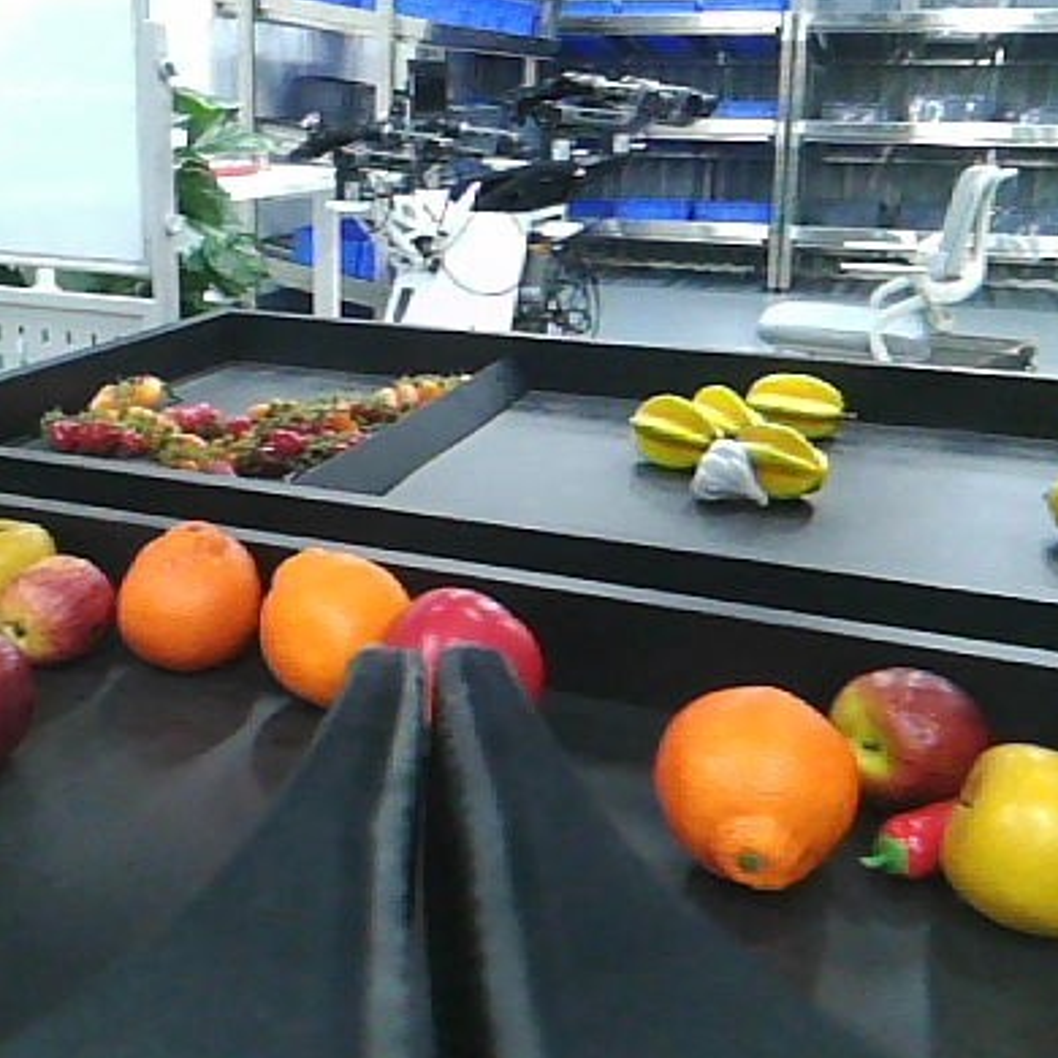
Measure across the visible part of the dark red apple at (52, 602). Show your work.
Real span ≈ 6.5 cm
Opposite edges: (22, 572), (93, 643)
Span in pixels = sqrt((93 - 22)^2 + (643 - 572)^2) = 100 px
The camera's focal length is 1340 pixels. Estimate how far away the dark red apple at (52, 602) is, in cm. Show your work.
Depth = focal length * real span / span in pixels = 1340 * 6.5 / 100 = 87.1 cm
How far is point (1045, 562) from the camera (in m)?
1.093
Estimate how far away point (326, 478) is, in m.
1.180
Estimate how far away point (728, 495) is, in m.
1.236
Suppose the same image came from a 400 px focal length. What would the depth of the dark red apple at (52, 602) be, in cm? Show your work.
Depth = focal length * real span / span in pixels = 400 * 6.5 / 100 = 26.0 cm
